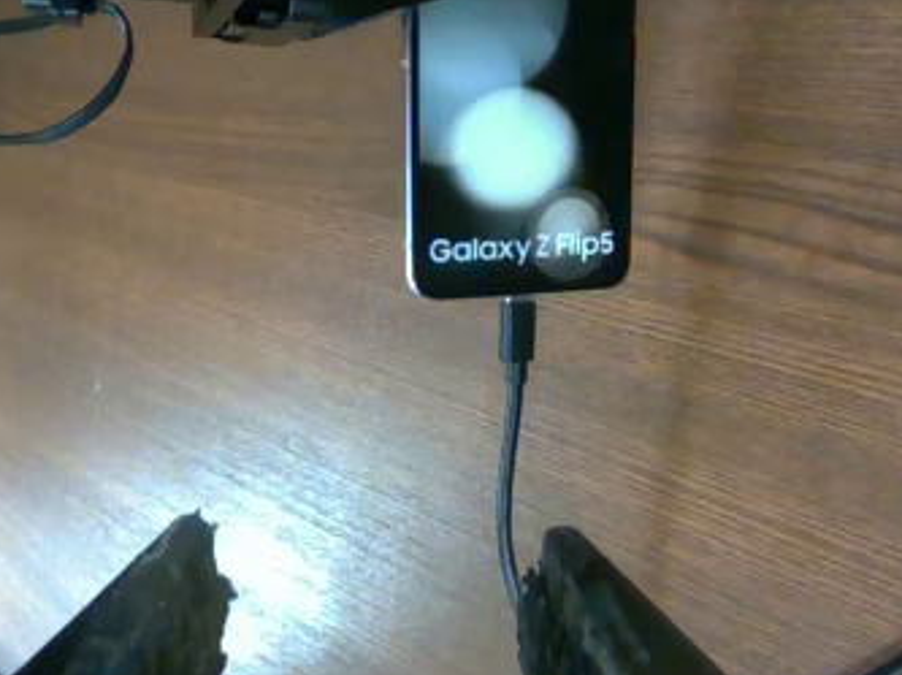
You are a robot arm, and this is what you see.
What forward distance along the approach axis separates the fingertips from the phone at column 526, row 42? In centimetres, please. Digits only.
18.6

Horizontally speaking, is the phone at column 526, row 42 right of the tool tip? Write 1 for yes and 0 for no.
1

